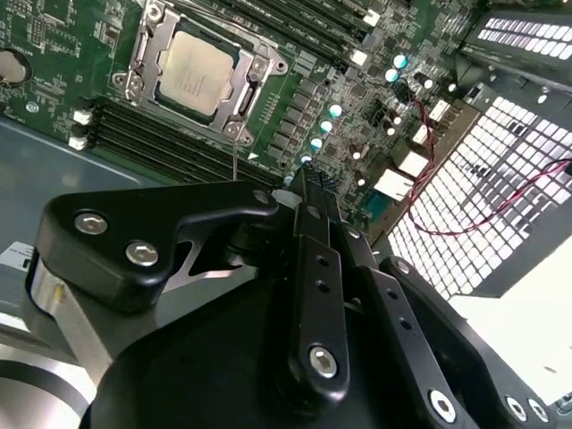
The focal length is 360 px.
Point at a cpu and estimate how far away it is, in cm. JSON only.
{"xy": [198, 72], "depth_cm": 22.6}
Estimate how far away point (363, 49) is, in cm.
21.0
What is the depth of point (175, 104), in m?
0.241
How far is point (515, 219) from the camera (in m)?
0.150
